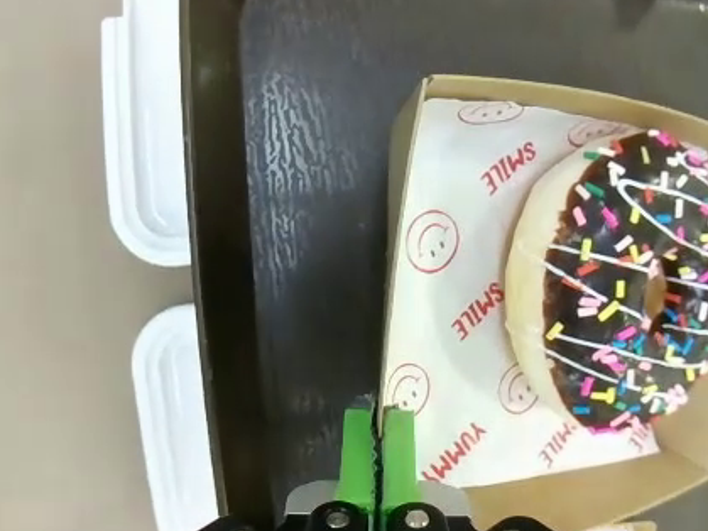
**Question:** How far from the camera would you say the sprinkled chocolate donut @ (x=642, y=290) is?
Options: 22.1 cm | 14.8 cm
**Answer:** 14.8 cm

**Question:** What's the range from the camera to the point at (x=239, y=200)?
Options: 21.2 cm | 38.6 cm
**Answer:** 21.2 cm

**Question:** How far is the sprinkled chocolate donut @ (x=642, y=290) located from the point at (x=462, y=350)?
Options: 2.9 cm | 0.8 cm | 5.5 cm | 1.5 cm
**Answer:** 5.5 cm

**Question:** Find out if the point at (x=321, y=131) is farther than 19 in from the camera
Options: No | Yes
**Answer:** No

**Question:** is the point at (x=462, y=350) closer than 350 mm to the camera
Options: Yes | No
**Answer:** Yes

